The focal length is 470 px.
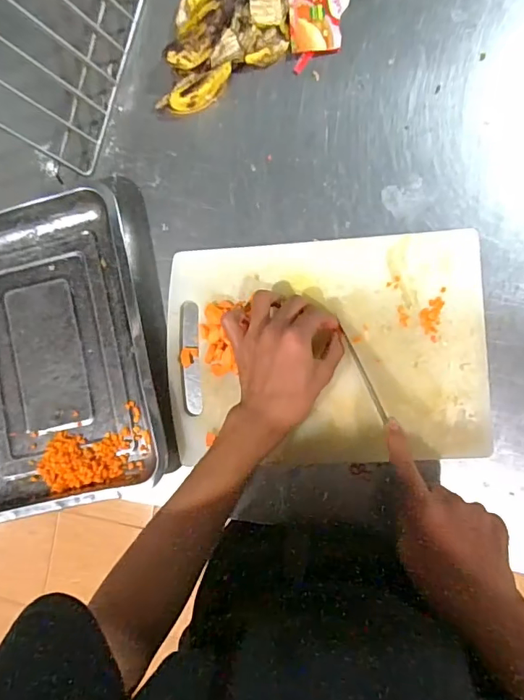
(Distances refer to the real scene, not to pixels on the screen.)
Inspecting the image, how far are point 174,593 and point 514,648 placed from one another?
26.9 centimetres

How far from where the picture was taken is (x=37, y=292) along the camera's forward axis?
1.814 ft

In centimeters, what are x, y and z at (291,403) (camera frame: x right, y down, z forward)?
(2.8, 5.0, 44.1)

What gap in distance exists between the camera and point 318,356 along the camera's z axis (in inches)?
18.91

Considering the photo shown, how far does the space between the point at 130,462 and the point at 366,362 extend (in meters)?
0.284

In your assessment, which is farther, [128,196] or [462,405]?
[128,196]

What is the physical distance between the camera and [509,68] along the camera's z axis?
51.9 centimetres

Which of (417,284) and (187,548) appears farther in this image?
(417,284)

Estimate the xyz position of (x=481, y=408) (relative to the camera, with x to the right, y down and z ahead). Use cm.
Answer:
(22.7, 6.1, 48.5)

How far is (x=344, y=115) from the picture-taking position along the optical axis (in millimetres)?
532

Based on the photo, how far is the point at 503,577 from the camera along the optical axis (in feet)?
1.217

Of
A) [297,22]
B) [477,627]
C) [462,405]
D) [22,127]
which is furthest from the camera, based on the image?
[22,127]

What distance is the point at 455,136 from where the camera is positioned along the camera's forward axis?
0.522m

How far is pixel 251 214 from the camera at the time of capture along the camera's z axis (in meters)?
0.534

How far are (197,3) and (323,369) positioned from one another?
17.17 inches

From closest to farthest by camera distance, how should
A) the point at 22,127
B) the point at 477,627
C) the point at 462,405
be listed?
1. the point at 477,627
2. the point at 462,405
3. the point at 22,127

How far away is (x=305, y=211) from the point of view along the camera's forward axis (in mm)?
525

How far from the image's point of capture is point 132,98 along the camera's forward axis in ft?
1.828

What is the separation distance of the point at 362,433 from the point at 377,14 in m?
0.463

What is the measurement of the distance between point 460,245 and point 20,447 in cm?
54.2

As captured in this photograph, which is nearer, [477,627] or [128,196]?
[477,627]

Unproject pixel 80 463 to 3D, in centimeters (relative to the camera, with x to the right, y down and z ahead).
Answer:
(-20.3, 12.7, 52.0)

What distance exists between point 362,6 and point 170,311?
40.2 centimetres
